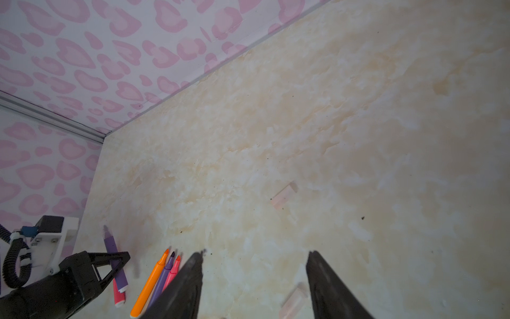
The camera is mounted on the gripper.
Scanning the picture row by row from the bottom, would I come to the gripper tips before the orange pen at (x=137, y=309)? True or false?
False.

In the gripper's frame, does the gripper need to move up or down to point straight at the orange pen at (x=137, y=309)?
Shift down.

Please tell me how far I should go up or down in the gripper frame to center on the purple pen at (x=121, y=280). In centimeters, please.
It's 25.5 centimeters down.

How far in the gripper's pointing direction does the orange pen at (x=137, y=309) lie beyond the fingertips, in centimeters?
Close to 11.1 centimeters.

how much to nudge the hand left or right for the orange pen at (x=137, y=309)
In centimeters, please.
Something like 20.4 centimeters left.

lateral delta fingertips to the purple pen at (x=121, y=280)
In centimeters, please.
Probably 24.8 centimeters left.

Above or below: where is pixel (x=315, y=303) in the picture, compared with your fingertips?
Pixel (x=315, y=303) appears below the fingertips in the picture.

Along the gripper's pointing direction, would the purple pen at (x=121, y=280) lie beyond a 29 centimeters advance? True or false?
False.

